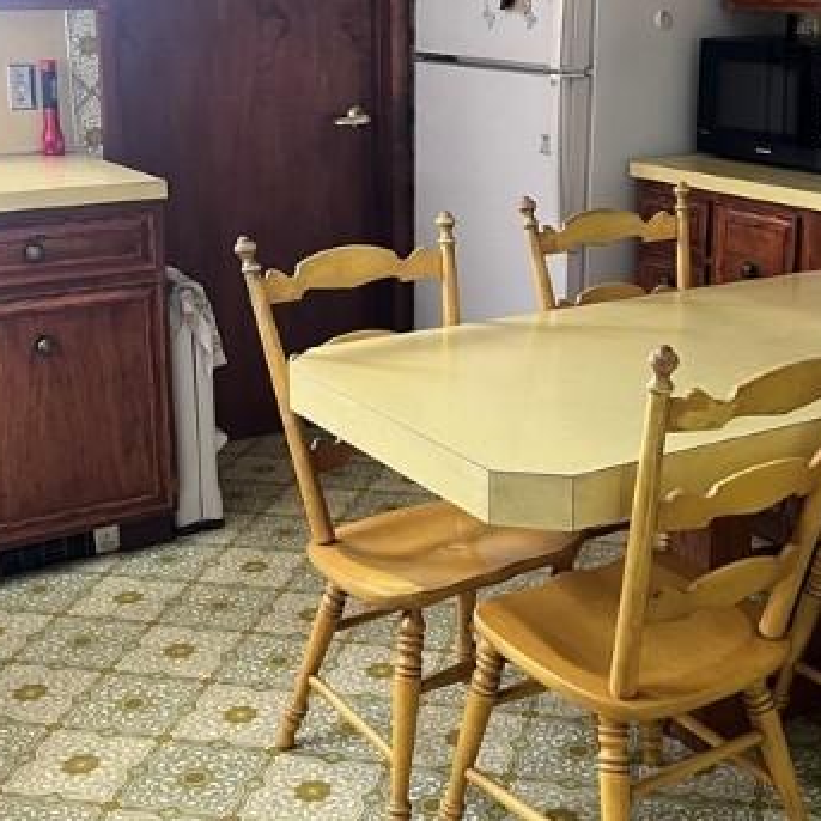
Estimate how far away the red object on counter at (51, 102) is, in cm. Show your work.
Endpoints: (50, 59), (53, 157)
Physical size ≈ 25.7 cm
Size in the image = √((53 − 50)² + (157 − 59)²) = 98 px
Focal length ≈ 1380 px
Depth = focal length × physical size ÷ size in the image = 1380 × 25.7 ÷ 98 = 361.9 cm
